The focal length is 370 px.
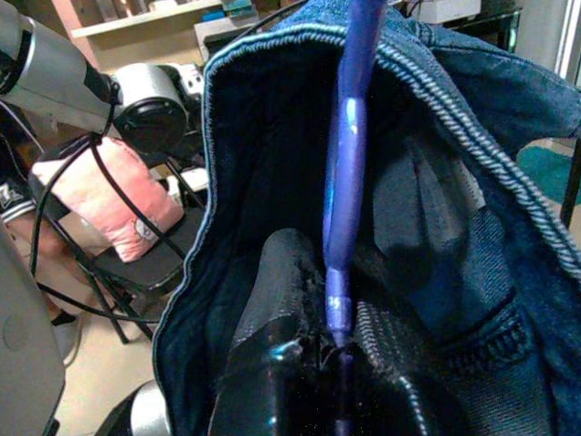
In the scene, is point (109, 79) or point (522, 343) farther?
point (109, 79)

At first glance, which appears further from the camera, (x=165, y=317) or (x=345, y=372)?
(x=165, y=317)

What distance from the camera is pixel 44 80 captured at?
0.919 feet

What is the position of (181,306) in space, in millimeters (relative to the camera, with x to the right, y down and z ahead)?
(-38, 31, 130)

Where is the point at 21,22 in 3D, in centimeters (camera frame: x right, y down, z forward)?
(-19.8, -14.4, 27.0)

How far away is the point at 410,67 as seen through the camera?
0.211 ft

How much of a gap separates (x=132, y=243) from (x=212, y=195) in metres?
1.112

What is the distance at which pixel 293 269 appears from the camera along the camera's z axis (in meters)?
0.071

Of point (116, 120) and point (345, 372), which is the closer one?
point (345, 372)

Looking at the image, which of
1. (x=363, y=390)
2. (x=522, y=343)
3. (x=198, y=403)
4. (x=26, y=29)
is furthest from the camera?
(x=26, y=29)

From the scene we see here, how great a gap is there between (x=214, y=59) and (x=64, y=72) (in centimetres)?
27.6

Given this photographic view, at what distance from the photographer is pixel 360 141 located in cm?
6.2

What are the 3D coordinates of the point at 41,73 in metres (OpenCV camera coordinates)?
(-0.188, -0.109, 0.277)

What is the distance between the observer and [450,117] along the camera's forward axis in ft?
0.214

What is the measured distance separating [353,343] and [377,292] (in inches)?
0.42

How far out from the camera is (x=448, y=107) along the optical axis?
6.5 cm

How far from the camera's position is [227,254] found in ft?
0.434

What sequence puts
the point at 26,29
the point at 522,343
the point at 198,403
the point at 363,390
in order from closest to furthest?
the point at 363,390 → the point at 522,343 → the point at 198,403 → the point at 26,29

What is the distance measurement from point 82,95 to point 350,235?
314mm

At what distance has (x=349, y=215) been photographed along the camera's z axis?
64 mm

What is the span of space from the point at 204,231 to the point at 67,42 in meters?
0.279

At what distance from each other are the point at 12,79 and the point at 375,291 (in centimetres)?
31.9

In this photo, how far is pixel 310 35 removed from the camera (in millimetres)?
68
